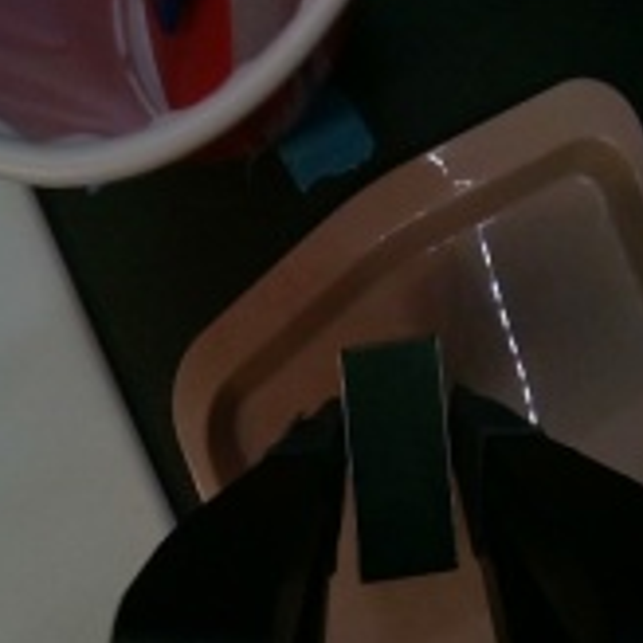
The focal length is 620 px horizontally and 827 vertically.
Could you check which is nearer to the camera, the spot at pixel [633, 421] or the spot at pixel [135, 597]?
spot at pixel [135, 597]
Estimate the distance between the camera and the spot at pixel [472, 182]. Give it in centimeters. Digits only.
17.4
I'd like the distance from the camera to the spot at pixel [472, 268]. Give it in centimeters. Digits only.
18.3
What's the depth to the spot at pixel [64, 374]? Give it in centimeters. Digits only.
19.4
